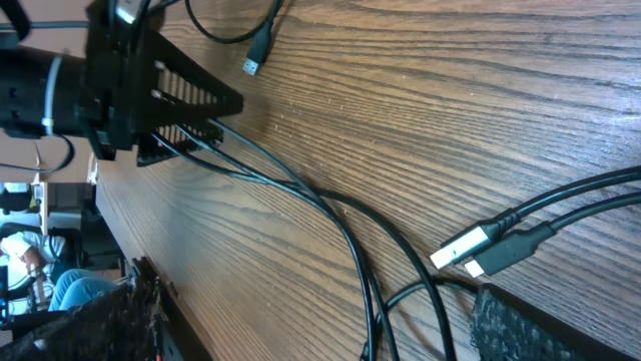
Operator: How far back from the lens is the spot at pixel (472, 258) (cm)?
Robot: 15.3
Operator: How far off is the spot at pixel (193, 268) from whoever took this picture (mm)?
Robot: 396
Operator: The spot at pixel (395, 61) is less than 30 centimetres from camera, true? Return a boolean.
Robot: True
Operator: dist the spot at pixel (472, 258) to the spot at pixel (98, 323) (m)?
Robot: 0.147
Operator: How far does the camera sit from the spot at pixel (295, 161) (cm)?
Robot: 25.5
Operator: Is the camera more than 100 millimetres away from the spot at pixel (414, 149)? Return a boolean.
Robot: True
